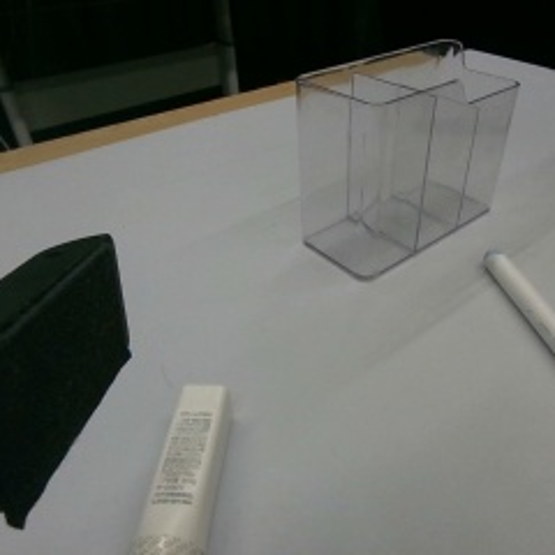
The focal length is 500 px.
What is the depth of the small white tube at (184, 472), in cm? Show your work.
True size ≈ 2.2 cm
Edges: (157, 464), (217, 482)
Size in the image = sqrt((217 - 157)^2 + (482 - 464)^2) = 63 px
Depth = focal length * true size / size in the image = 500 * 2.2 / 63 = 17.5 cm
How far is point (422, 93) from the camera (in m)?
0.240
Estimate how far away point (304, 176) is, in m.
0.287
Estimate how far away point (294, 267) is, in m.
0.303
